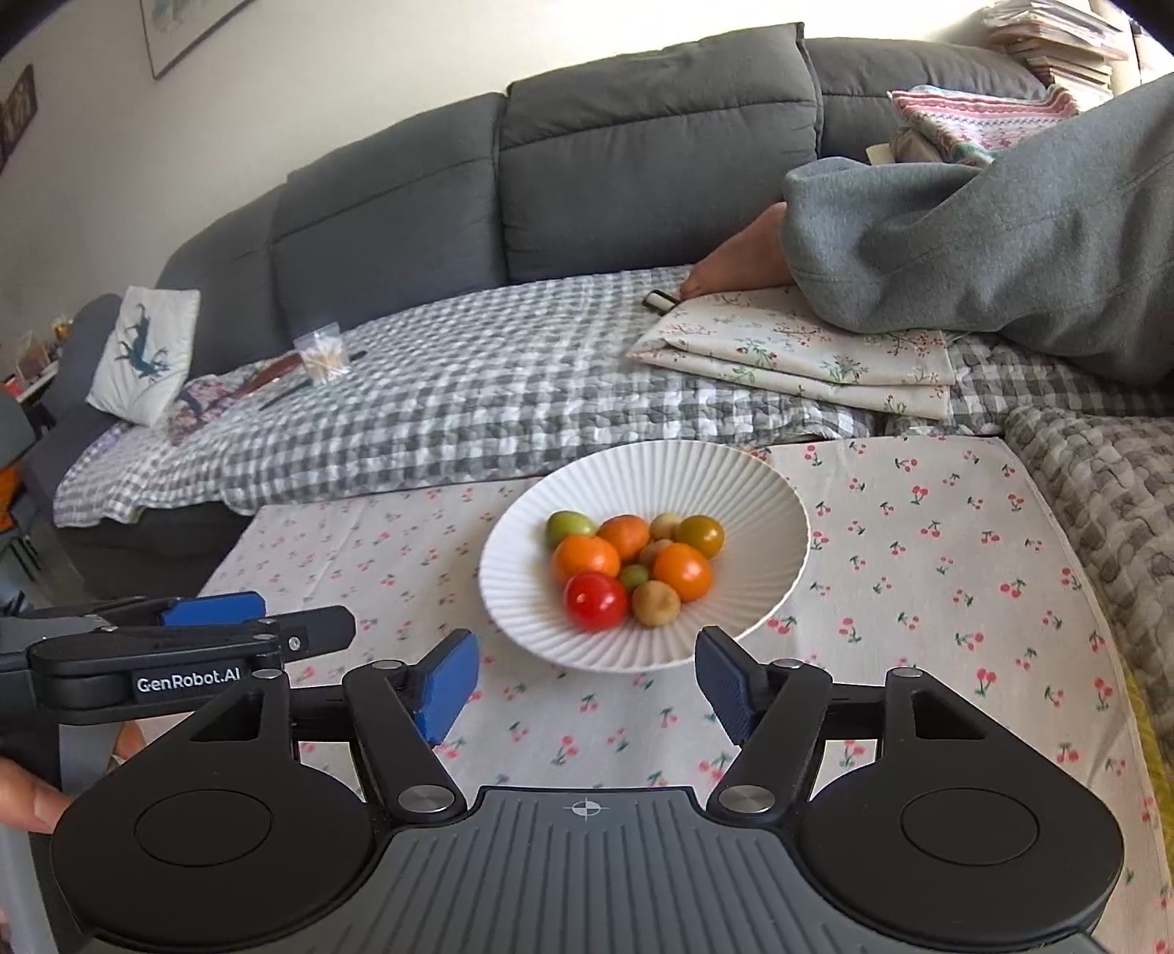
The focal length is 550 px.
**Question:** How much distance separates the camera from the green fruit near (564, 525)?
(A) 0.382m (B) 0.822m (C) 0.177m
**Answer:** (A)

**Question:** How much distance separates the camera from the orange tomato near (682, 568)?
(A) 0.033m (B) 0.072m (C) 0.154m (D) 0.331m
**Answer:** (D)

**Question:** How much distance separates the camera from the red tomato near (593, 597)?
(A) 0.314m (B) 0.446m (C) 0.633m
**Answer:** (A)

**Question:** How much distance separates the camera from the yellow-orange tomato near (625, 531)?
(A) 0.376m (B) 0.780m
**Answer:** (A)

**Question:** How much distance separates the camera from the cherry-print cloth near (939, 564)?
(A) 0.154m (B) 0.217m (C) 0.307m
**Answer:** (C)

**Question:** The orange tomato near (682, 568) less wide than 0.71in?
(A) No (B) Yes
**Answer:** (A)

